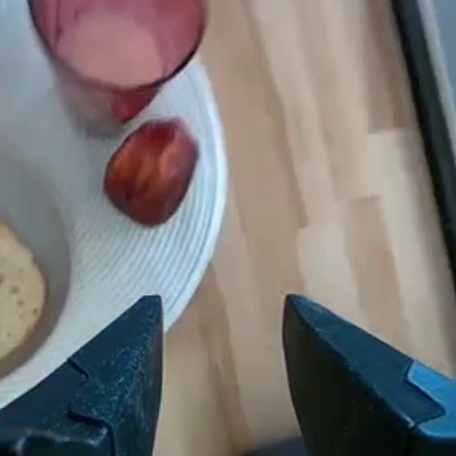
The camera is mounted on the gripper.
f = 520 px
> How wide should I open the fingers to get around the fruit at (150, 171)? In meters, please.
Roughly 0.055m.
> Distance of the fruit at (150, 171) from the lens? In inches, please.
Roughly 14.0in.
